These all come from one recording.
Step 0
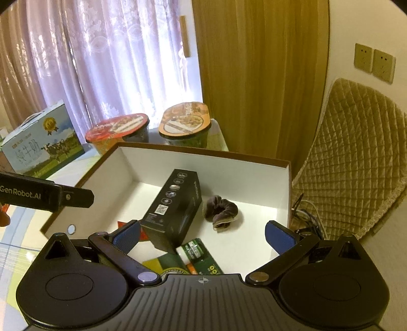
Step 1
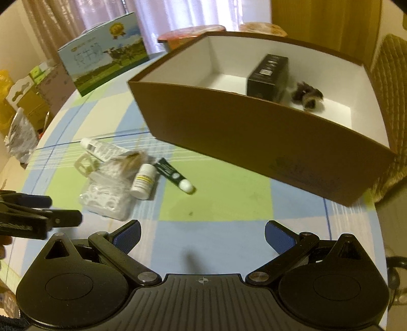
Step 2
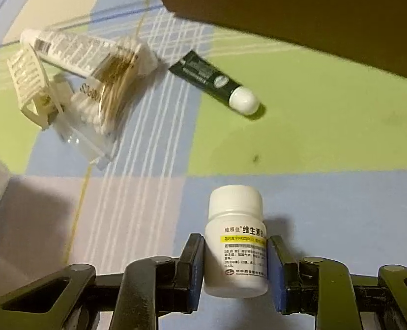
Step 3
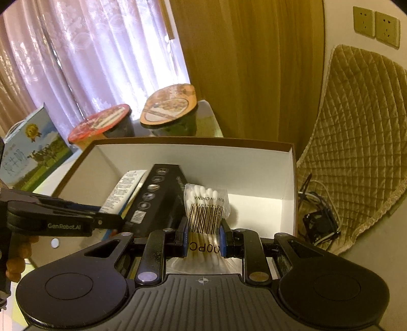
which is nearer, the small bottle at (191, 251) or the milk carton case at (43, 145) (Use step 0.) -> the small bottle
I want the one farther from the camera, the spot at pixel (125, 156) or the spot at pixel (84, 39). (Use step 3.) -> the spot at pixel (84, 39)
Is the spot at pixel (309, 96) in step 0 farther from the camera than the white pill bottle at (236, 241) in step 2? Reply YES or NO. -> YES
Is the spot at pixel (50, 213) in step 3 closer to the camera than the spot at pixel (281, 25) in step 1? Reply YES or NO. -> YES
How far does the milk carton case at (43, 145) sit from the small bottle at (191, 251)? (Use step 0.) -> 0.564 meters
